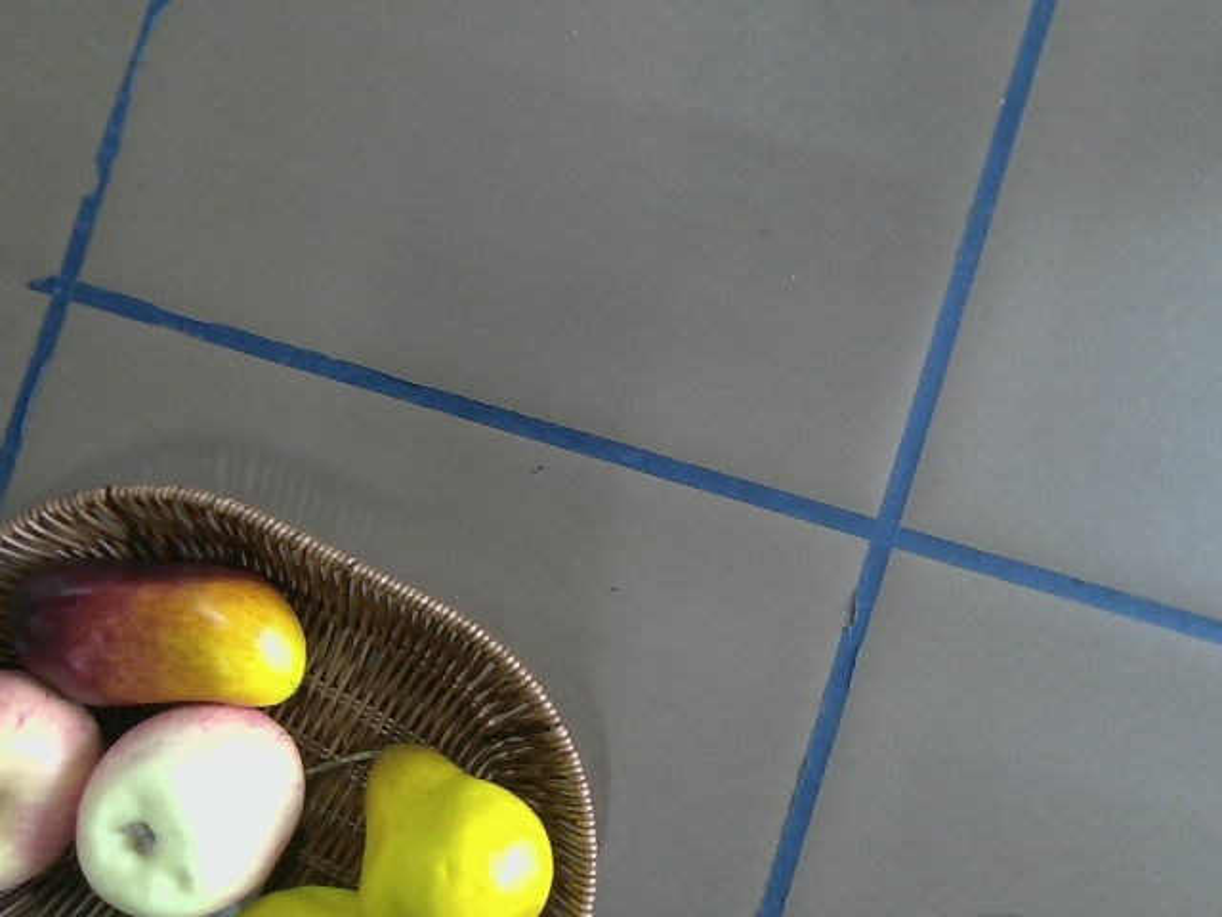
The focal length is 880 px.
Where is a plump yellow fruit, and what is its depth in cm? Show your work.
Position in the image: (455, 849)
Opposite edges: (367, 830), (545, 830)
Size in pixels = 545 - 367 = 178 px
Physical size ≈ 6.9 cm
Depth = focal length * physical size / size in pixels = 880 * 6.9 / 178 = 34.1 cm
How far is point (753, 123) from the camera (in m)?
0.41
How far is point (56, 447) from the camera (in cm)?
41.6
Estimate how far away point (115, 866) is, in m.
0.32
